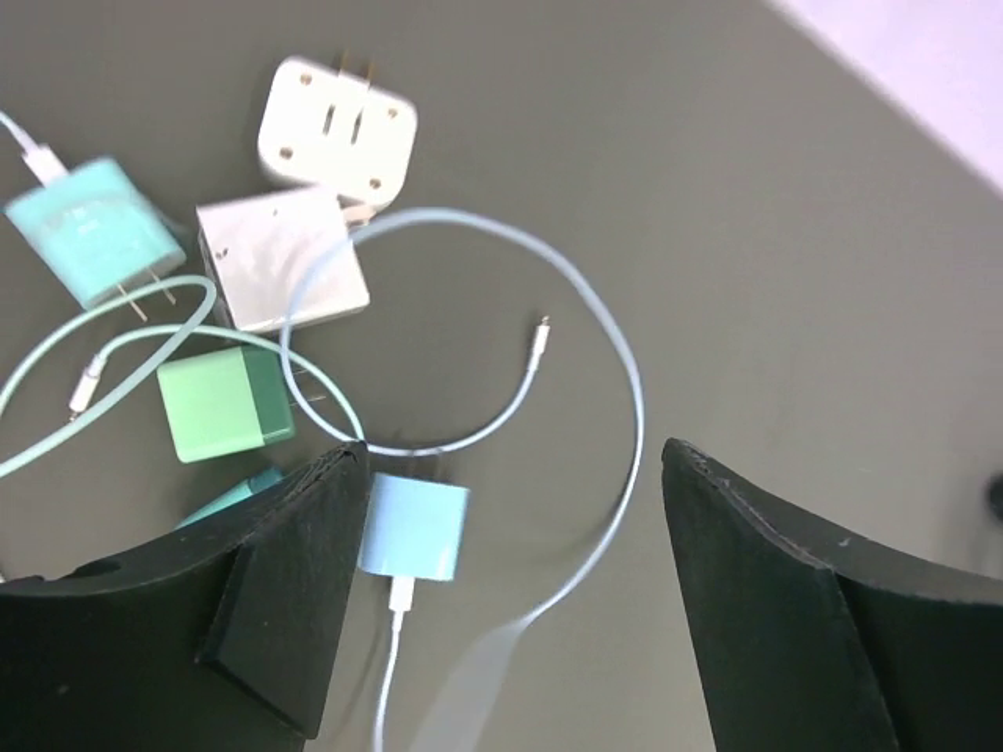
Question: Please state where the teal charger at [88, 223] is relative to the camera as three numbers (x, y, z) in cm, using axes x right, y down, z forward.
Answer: [-15.8, -5.8, 22.7]

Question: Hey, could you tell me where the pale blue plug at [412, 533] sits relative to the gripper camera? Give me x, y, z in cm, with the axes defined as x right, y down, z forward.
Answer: [-4.2, 6.9, 26.8]

